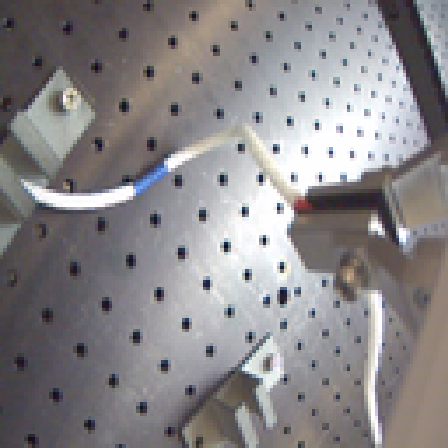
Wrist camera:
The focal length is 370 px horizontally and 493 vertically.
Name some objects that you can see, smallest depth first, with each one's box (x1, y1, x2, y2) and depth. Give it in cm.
- metal bracket: [0, 70, 94, 256]; 14.3 cm
- white cable: [21, 178, 136, 210]; 16.6 cm
- metal bracket: [182, 336, 284, 448]; 21.6 cm

